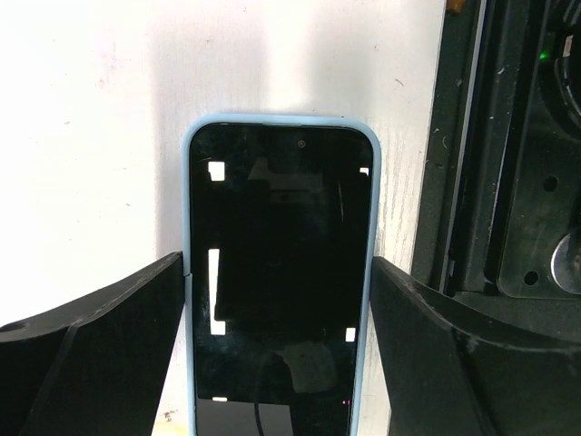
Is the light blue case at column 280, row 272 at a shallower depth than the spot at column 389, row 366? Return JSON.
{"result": false}
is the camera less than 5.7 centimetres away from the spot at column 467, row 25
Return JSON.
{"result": false}
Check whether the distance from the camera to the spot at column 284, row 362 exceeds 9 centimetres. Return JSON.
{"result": true}
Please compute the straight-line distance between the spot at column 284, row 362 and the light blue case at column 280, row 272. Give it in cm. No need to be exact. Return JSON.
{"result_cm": 4}
